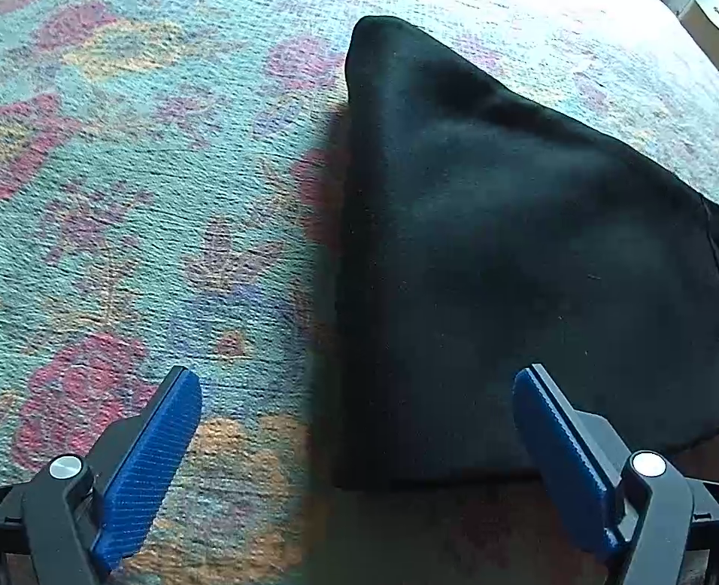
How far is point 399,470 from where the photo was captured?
133mm

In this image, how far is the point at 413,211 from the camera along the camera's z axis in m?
0.182

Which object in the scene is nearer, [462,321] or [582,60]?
[462,321]

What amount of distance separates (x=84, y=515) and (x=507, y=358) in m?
0.144

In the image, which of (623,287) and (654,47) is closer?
(623,287)

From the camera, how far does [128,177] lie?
200 mm

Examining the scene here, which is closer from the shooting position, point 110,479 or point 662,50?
point 110,479

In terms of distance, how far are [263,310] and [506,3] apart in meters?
0.531

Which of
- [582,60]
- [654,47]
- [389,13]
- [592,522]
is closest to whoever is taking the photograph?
[592,522]

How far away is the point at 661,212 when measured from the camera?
0.254 m

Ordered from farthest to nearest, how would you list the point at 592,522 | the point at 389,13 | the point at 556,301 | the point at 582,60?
the point at 582,60, the point at 389,13, the point at 556,301, the point at 592,522

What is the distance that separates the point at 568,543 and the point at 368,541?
0.101m

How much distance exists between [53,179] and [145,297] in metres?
0.083

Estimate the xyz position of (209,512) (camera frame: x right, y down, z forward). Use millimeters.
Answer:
(-54, 81, 148)

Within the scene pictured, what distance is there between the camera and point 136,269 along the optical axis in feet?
0.596

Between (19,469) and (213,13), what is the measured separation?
1.040 feet

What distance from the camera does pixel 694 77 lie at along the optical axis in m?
0.734

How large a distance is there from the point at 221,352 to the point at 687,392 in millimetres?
226

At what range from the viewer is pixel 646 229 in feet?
0.793

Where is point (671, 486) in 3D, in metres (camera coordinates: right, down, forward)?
(0.057, 0.037, 0.065)

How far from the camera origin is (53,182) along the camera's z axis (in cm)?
18.4

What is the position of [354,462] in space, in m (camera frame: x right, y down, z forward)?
(-0.002, 0.056, 0.145)

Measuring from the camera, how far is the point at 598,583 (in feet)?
0.574
